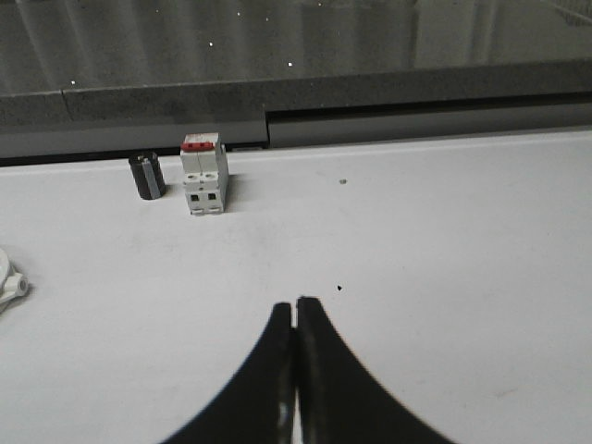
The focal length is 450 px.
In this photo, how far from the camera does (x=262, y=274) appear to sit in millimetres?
395

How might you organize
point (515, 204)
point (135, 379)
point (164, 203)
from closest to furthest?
point (135, 379)
point (515, 204)
point (164, 203)

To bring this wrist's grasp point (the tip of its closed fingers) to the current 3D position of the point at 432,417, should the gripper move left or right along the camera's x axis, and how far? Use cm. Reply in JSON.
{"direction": "right", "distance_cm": 8.3}

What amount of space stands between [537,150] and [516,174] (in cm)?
6.7

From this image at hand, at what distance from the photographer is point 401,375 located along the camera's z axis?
1.008ft

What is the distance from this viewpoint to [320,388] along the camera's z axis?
7.5cm

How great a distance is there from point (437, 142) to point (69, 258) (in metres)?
0.43

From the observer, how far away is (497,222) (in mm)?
435

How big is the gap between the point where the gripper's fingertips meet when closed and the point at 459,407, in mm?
218

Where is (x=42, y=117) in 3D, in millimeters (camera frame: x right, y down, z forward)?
(-294, -110, 538)

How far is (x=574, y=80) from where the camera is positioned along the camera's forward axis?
521 millimetres

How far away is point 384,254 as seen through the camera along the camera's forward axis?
40.6 centimetres

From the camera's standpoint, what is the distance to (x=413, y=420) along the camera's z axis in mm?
65

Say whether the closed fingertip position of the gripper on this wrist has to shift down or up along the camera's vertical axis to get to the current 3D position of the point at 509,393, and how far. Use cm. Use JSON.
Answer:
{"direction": "down", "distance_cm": 8.4}

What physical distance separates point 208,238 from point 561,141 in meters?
0.43

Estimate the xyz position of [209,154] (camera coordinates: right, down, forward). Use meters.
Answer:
(-0.082, -0.056, 0.448)

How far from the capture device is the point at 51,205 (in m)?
0.50

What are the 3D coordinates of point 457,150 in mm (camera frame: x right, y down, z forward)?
(197, -73, 550)

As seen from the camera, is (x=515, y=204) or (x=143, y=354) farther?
(x=515, y=204)

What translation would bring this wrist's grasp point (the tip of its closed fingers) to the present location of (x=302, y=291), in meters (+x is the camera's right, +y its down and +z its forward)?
(0.005, 0.034, 0.258)

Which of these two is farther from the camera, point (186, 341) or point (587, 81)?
point (587, 81)

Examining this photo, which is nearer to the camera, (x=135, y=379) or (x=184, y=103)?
(x=135, y=379)

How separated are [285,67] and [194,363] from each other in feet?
1.19

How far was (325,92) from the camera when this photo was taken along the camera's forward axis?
524 mm

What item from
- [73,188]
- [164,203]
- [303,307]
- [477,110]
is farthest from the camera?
[477,110]

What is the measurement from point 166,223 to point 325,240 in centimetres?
16.4

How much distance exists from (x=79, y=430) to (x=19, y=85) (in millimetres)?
422
